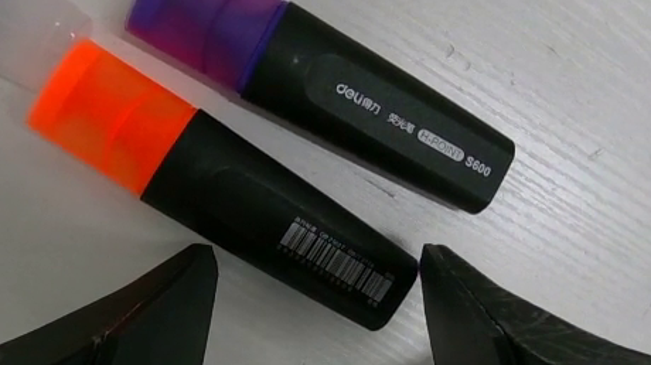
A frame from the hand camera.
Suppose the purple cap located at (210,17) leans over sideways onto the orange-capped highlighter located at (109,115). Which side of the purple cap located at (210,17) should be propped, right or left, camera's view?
Left
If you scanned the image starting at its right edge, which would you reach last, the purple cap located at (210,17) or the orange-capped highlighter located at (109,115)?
The orange-capped highlighter
